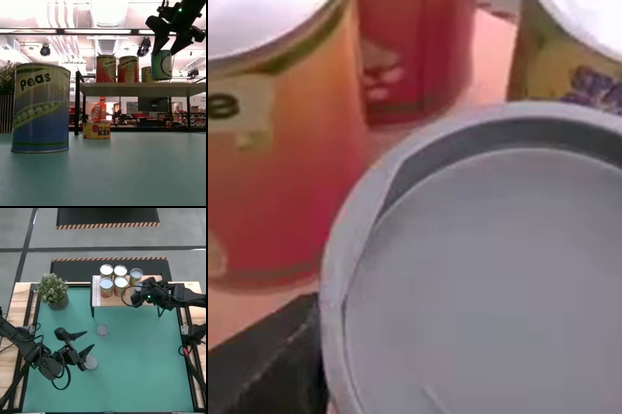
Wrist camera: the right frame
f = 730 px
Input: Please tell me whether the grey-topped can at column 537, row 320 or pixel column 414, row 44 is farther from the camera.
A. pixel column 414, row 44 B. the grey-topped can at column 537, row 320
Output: A. pixel column 414, row 44
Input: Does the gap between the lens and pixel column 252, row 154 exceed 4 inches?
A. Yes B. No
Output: A. Yes
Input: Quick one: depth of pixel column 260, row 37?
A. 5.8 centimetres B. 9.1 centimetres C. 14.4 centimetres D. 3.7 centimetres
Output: C. 14.4 centimetres
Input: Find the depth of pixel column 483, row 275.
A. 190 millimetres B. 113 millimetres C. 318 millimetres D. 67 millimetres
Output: B. 113 millimetres
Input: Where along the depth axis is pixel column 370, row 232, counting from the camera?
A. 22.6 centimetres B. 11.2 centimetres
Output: B. 11.2 centimetres
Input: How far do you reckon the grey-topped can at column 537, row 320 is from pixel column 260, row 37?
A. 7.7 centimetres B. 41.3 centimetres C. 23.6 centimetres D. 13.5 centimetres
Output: A. 7.7 centimetres
